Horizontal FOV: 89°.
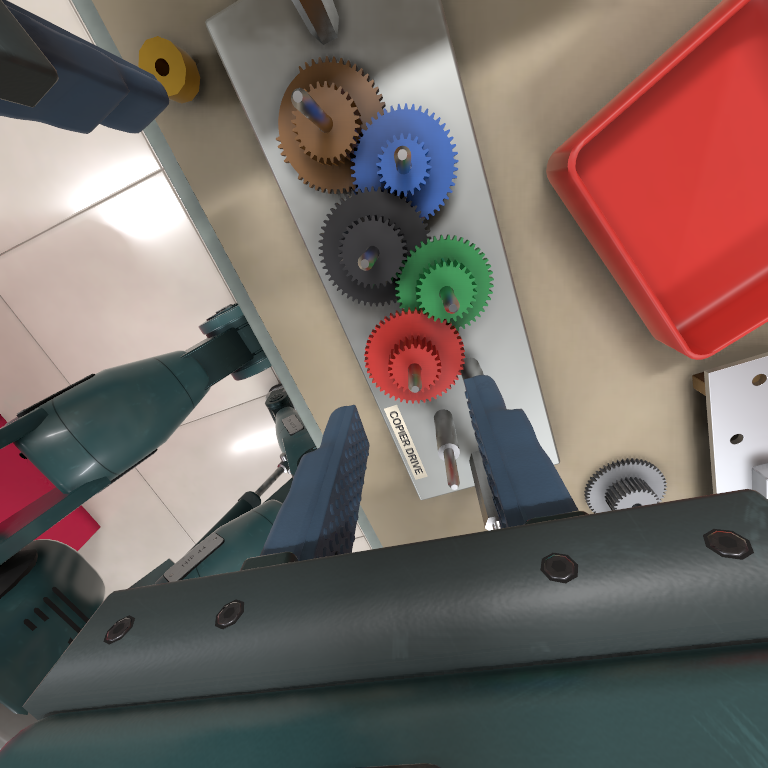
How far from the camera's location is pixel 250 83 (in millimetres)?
181

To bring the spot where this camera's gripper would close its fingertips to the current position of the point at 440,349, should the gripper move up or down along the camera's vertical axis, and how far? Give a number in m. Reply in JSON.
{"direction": "up", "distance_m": 0.029}

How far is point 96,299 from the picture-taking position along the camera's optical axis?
104.3 cm

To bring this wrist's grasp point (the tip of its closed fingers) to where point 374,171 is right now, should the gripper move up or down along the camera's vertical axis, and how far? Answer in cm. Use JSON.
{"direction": "up", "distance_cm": 11.1}

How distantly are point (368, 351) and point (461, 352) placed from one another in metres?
0.047

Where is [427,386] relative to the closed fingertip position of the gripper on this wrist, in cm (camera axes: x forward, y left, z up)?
(3.9, -0.9, 1.0)

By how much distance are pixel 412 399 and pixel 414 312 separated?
4.8cm

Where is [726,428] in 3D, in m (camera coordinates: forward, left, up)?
(0.237, -0.209, -0.027)

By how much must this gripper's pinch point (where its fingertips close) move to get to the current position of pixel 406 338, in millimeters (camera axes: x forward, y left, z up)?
(41, 1, 34)

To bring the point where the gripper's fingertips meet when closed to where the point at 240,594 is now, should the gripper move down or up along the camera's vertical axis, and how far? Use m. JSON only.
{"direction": "down", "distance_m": 0.023}

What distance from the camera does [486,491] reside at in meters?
0.223

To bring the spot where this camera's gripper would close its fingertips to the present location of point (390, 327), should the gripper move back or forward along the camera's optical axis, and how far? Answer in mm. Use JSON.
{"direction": "forward", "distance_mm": 42}

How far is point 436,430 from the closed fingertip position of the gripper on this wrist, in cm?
8.4

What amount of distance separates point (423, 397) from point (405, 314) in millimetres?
46

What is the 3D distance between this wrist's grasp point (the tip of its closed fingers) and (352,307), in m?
0.095

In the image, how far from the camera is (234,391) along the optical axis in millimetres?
1137

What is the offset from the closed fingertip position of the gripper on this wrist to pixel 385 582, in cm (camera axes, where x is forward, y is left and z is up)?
(-9.3, 1.2, -1.9)

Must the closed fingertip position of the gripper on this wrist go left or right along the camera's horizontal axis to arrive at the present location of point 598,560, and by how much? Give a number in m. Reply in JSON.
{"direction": "right", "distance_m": 0.017}

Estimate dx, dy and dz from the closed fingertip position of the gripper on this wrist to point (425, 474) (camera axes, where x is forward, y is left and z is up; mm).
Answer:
(117, -17, -51)

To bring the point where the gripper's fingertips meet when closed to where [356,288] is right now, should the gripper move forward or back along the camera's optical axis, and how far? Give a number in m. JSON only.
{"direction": "forward", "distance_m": 0.046}
